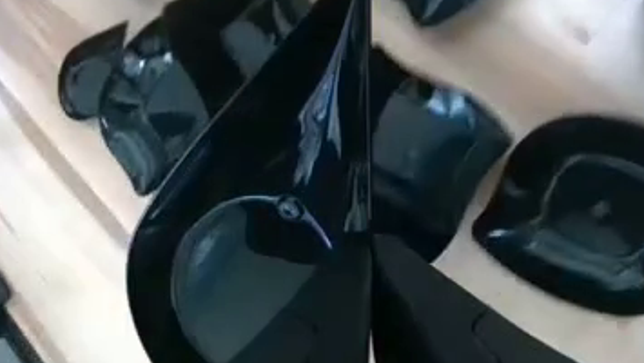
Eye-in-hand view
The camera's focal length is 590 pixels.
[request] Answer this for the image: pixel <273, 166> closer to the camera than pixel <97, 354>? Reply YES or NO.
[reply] YES.
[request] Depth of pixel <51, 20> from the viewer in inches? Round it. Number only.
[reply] 17
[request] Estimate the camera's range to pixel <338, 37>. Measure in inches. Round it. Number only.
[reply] 4
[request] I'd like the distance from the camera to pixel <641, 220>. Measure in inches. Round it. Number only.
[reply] 10
